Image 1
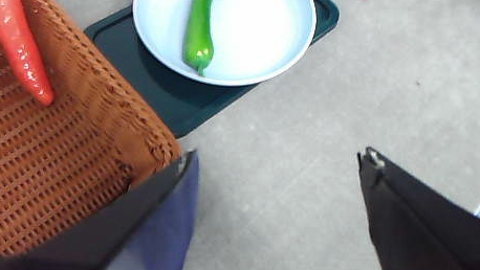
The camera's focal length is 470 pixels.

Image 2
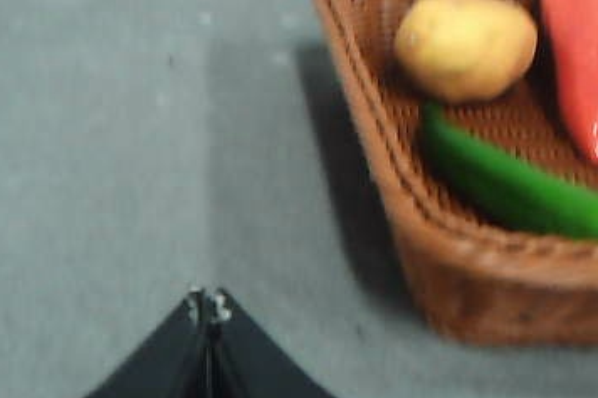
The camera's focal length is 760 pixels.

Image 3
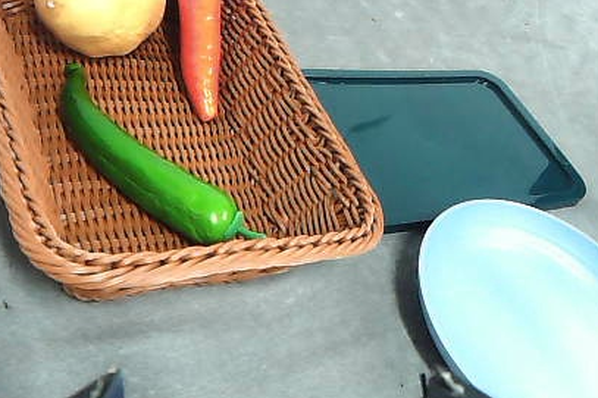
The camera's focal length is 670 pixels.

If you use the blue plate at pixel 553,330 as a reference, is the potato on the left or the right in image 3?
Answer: left
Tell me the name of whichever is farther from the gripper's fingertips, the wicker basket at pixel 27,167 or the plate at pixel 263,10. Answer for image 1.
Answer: the plate
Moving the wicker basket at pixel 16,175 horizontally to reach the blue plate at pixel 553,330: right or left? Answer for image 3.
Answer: right
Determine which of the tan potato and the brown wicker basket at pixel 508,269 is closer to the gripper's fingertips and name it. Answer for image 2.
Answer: the brown wicker basket
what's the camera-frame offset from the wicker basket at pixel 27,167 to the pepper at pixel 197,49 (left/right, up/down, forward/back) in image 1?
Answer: 13.6 cm right, then 10.7 cm up, then 7.3 cm forward
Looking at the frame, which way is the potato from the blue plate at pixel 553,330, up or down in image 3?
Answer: up
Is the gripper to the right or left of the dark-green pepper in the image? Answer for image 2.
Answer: left
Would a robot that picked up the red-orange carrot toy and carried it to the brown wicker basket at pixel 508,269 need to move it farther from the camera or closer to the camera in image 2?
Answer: closer
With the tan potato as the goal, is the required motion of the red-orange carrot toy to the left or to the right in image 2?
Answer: left
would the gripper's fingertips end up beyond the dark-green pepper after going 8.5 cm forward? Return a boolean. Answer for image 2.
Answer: false
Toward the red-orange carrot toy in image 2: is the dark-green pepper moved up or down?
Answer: up
